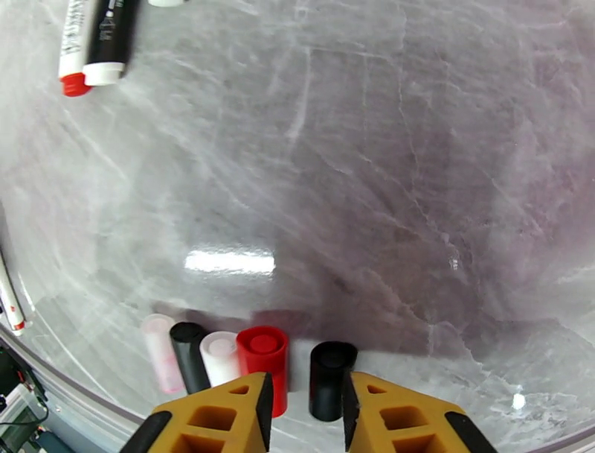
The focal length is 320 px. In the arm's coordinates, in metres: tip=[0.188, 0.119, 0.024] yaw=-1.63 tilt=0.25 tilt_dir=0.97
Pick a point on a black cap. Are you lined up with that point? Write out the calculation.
Black cap: pixel (330, 372)
Spot straight below the gripper: (317, 373)
Error right in the picture ≈ 0.004 m
Error up in the picture ≈ 0.001 m
Picture right, in the arm's axes = (cos(yaw), sin(yaw)) = (cos(-1.63), sin(-1.63)) = (-0.059, -0.998)
Picture up, in the arm's axes = (-sin(yaw), cos(yaw)) = (0.998, -0.059)
Move = error right × picture right + error up × picture up = 0.004 × (-0.059, -0.998) + 0.001 × (0.998, -0.059) = (0.001, -0.004) m
Goal = tip + move = (0.188, 0.119) + (0.001, -0.004) = (0.189, 0.115) m
Length of the move = √(0.001² + (-0.004)²) = 0.004 m
Lined up (within 0.02 m)? 0.004 < 0.02, so yes
